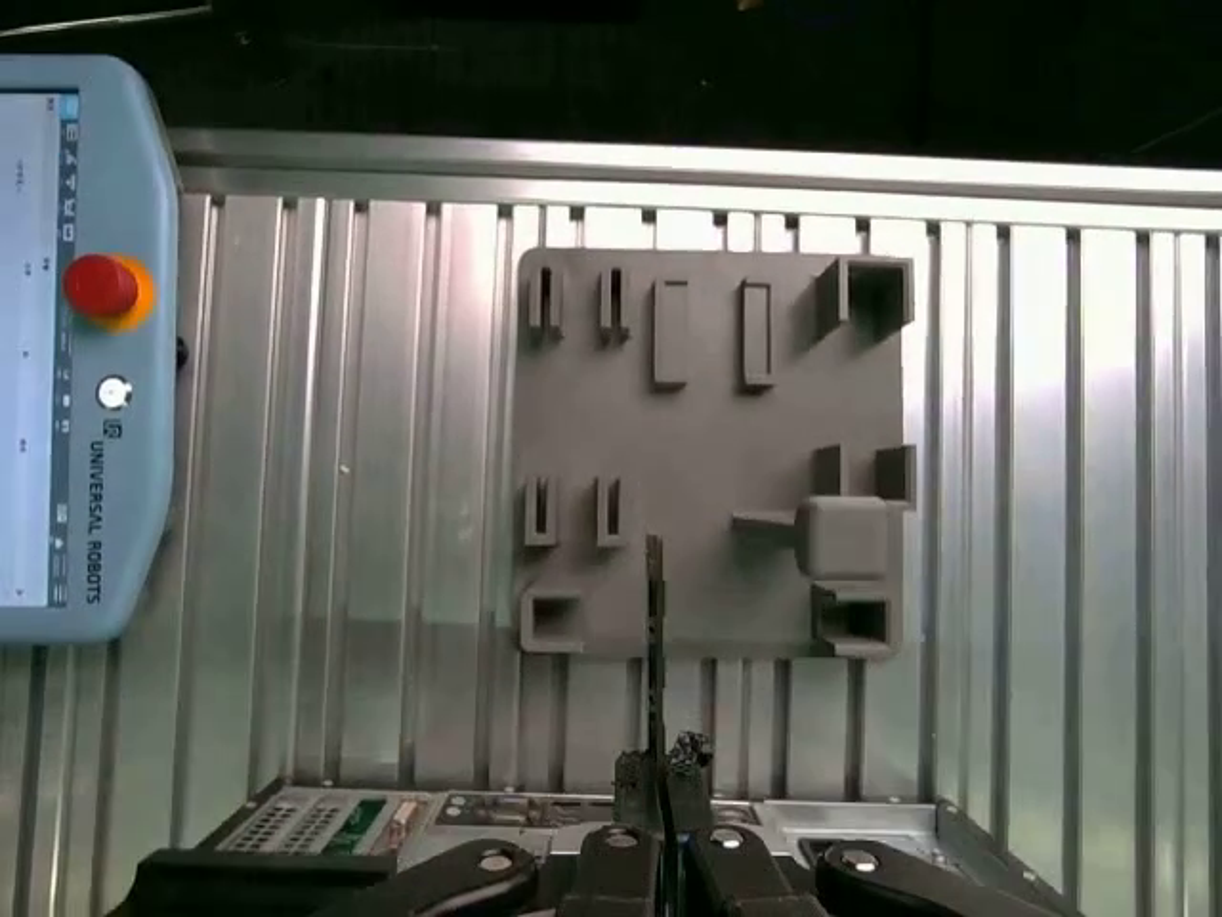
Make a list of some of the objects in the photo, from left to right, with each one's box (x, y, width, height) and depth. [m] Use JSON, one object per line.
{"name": "metal tray", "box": [0, 132, 1222, 785], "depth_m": 0.402}
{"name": "gray plastic board", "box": [514, 248, 399, 409], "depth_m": 0.402}
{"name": "gray plastic block", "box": [519, 588, 65, 65], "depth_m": 0.379}
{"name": "gray plastic block", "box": [521, 476, 38, 72], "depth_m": 0.387}
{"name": "gray plastic block", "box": [525, 266, 40, 76], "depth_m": 0.393}
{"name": "gray plastic block", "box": [594, 478, 36, 70], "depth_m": 0.386}
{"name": "gray plastic block", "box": [598, 267, 36, 77], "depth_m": 0.401}
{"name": "gray plastic block", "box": [653, 279, 38, 111], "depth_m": 0.396}
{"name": "gray plastic block", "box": [739, 281, 36, 111], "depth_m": 0.396}
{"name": "gray plastic block", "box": [792, 497, 96, 84], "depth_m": 0.262}
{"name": "gray plastic block", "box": [810, 585, 91, 74], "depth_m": 0.388}
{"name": "gray plastic block", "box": [811, 445, 39, 52], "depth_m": 0.379}
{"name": "gray plastic block", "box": [815, 256, 100, 86], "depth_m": 0.406}
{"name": "gray plastic block", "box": [874, 445, 42, 61], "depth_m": 0.378}

